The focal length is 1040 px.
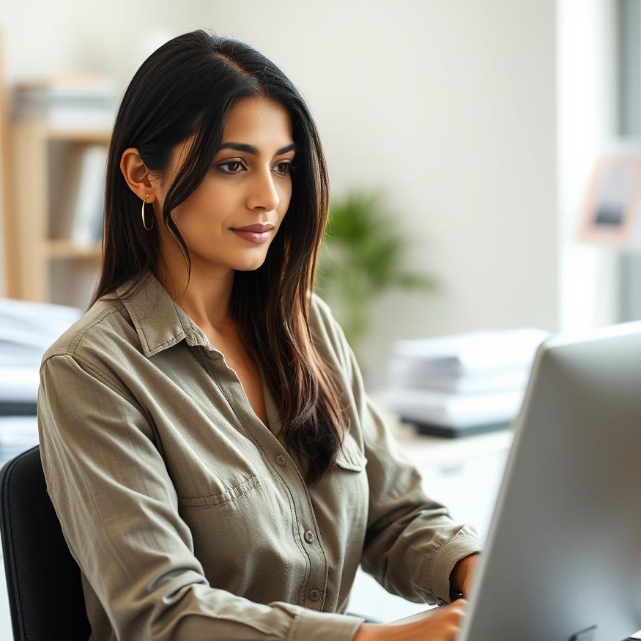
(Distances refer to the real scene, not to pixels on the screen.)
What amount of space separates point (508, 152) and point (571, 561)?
2.51 meters

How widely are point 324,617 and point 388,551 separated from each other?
1.53 feet

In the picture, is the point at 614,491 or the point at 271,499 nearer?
the point at 614,491

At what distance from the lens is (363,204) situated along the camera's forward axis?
11.9 ft

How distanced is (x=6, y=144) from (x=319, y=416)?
268 cm

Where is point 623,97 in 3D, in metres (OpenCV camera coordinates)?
(0.93, -0.69, 3.23)

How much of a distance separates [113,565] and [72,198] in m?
2.95

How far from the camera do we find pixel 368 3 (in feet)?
12.0

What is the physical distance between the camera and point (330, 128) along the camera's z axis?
386 cm

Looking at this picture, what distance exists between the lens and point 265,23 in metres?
4.04

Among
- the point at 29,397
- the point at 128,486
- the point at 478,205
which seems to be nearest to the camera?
the point at 128,486

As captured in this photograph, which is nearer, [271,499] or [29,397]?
[271,499]

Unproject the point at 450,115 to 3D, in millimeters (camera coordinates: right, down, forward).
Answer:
(427, -676, 3448)

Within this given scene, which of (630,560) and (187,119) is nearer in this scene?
(630,560)

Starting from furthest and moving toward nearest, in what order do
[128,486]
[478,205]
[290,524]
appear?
1. [478,205]
2. [290,524]
3. [128,486]

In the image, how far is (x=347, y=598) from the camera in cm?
152

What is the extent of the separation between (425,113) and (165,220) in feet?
7.46

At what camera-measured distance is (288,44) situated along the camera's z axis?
3.97 meters

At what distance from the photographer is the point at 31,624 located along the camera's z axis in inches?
51.7

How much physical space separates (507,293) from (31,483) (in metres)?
2.23

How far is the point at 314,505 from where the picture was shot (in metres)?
1.43

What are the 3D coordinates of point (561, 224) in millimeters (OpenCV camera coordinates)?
(724, -288, 3148)

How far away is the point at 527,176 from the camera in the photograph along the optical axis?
3.23 metres
